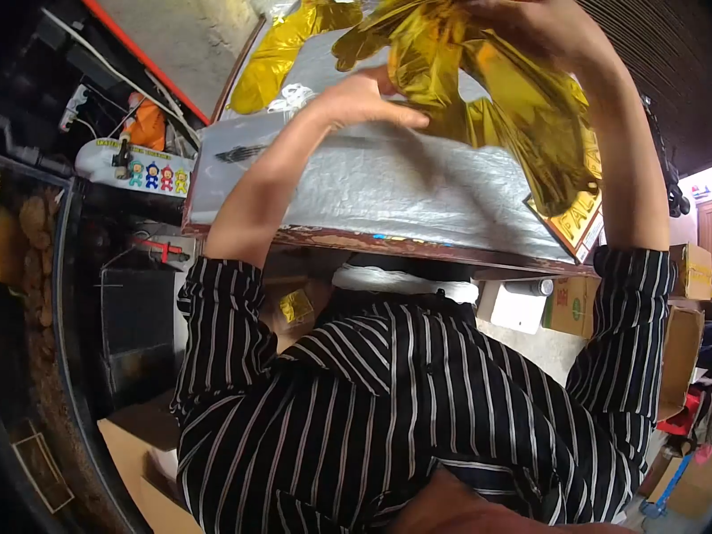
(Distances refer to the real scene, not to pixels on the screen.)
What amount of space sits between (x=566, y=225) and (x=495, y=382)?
1.240 feet

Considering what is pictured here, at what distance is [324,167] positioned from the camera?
0.460m

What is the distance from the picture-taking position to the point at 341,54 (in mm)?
473

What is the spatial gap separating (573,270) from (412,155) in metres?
0.379

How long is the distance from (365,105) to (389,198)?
19.8cm

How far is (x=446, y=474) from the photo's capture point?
0.482 feet

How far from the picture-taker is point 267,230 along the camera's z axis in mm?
303

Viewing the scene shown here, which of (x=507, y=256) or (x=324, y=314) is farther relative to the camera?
(x=324, y=314)

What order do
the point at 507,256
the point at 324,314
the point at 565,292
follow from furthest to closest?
the point at 565,292, the point at 324,314, the point at 507,256

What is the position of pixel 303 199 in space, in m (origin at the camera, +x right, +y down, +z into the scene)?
(-0.091, -0.115, 0.460)

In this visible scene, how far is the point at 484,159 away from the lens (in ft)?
1.440

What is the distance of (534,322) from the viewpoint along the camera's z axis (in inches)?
36.55

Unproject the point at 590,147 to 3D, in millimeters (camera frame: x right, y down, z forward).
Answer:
(192, -100, 148)

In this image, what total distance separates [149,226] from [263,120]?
3.245ft

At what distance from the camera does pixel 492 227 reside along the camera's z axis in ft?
1.402

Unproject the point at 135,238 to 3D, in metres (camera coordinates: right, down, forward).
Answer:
(-1.117, -0.140, 1.047)

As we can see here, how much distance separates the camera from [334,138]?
1.525ft

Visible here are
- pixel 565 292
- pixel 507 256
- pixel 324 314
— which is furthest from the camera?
pixel 565 292

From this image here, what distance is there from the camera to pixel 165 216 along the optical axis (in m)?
1.043

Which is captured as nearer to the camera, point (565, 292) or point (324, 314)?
point (324, 314)

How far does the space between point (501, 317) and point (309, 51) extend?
42.30 inches

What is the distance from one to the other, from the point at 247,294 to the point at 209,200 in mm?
288
